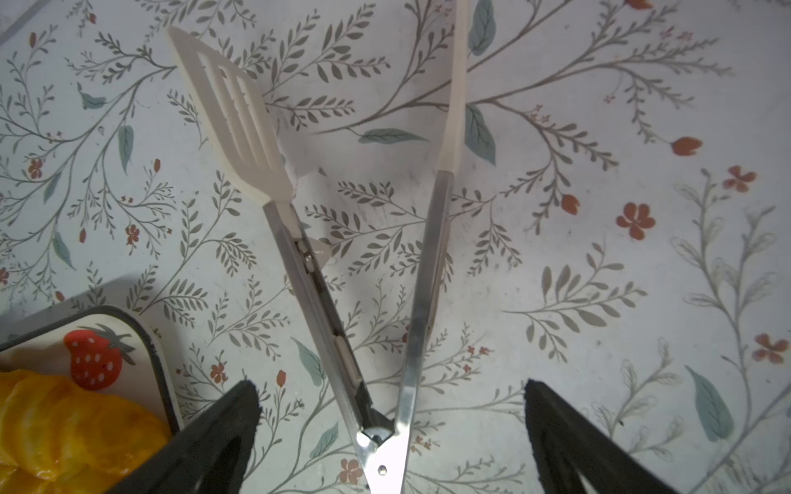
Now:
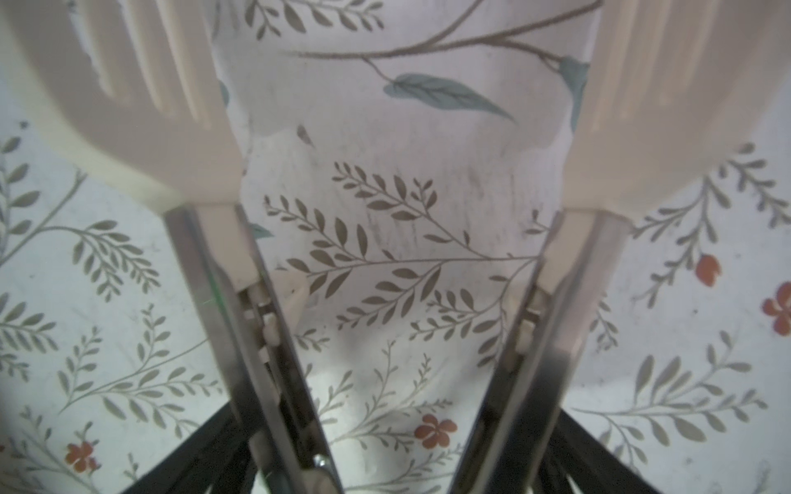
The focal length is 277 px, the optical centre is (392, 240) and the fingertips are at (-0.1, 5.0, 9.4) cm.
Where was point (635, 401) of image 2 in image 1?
[545, 301]
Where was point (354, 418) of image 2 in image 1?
[365, 332]
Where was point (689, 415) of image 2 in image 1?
[588, 307]
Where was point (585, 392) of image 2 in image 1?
[508, 298]
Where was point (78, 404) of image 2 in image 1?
[217, 339]
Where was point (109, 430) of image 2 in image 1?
[232, 354]
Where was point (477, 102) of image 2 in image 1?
[407, 136]
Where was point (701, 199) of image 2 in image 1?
[552, 161]
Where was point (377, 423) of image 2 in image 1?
[379, 334]
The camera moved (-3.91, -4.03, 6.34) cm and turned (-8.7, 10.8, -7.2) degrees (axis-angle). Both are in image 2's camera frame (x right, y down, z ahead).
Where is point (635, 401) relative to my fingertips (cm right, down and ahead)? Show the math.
In image 1: (545, 301)
Lens distortion: small
With the camera's turn undone = (545, 301) rotated by (8.7, -10.8, 7.2) degrees = (475, 269)
Shift in x = 475 − 635 = -160 px
Pixels from centre = 475 − 392 = 83 px
Depth = (focal length × move right − pixels from centre × move ahead) / shift = (277 × (-3.91) − 83 × 6.34) / (-160) = (-1083.07 − 526.22) / (-160) = -1609.29 / (-160) = 10.1 cm
Right of the camera ≈ 8.9 cm
Down from the camera ≈ 5.5 cm
From the fingertips = (right, down, depth) − fingertips = (8.9, 5.5, 10.1) − (-0.1, 5.0, 9.4) = (9.0, 0.5, 0.7) cm
Is that point where the fingertips would close? no
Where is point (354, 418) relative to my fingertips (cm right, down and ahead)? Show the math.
In image 1: (365, 332)
Lens distortion: small
With the camera's turn undone = (365, 332) rotated by (8.7, -10.8, 7.2) degrees = (304, 283)
Shift in y = 283 − 418 = -135 px
Pixels from centre = 283 − 240 = 43 px
Depth = (focal length × move down − pixels from centre × move ahead) / shift = (277 × (-4.03) − 43 × 6.34) / (-135) = (-1116.31 − 272.62) / (-135) = -1388.93 / (-135) = 10.3 cm
Right of the camera ≈ -1.4 cm
Down from the camera ≈ 6.2 cm
From the fingertips = (right, down, depth) − fingertips = (-1.4, 6.2, 10.3) − (-0.1, 5.0, 9.4) = (-1.3, 1.2, 0.9) cm
Is that point where the fingertips would close? maybe
